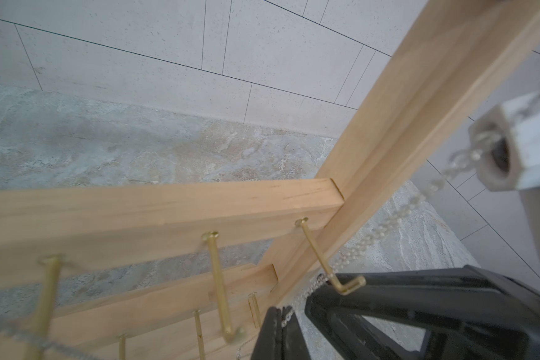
Input: How much lateral travel brings the tool tip in line with the brass hook at (302, 223) in cm?
Output: 0.8 right
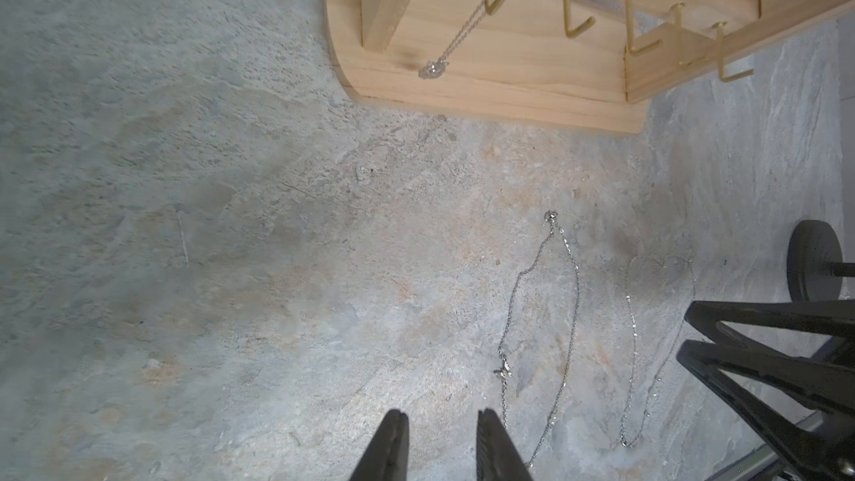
Input: How much lateral travel brings the tool tip in line with the long brass hook at (677, 8) in cm?
Output: 11.8 right
